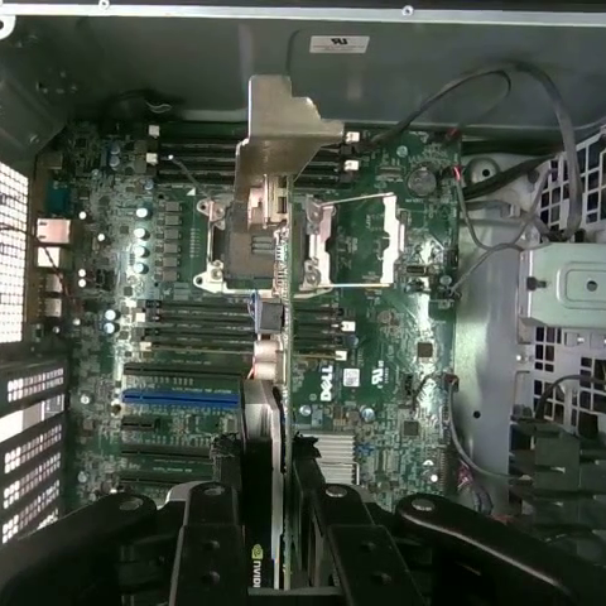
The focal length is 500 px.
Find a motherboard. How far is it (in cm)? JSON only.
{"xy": [171, 264], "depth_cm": 36.8}
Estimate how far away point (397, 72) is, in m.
0.287
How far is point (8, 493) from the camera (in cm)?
28.5
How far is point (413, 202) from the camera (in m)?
0.365
